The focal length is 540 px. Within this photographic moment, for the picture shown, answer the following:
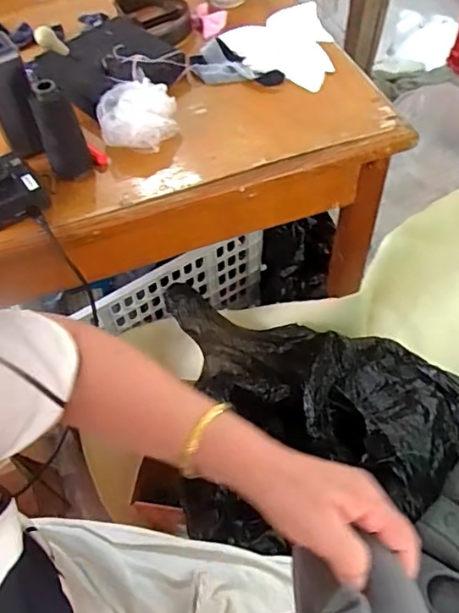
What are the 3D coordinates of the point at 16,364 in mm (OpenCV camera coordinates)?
(-137, 37, 341)

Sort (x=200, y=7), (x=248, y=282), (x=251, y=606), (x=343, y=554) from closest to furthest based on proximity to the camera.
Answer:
(x=343, y=554) < (x=251, y=606) < (x=200, y=7) < (x=248, y=282)

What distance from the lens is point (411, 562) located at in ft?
1.166

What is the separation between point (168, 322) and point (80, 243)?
1.418ft

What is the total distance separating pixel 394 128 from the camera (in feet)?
2.209

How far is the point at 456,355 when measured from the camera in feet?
3.672

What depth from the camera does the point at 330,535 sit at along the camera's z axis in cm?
34.2

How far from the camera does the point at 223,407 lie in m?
0.411

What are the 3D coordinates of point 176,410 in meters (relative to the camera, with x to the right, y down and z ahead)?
(-0.040, 0.079, 0.406)

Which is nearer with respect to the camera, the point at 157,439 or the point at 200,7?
the point at 157,439

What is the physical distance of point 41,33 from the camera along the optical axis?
705 millimetres

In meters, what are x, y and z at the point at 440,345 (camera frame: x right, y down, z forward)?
(0.434, 0.081, 1.118)

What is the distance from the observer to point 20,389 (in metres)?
0.335

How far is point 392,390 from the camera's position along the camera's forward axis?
0.886 meters

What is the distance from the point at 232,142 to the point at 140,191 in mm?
132

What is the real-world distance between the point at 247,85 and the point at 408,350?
0.508m

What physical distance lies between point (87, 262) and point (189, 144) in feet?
0.635

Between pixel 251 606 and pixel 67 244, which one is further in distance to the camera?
pixel 67 244

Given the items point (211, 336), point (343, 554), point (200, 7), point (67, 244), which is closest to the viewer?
point (343, 554)

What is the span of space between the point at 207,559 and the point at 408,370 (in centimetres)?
52.2

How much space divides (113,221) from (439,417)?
1.874 feet

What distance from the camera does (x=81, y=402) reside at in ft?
1.335

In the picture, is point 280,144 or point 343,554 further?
point 280,144
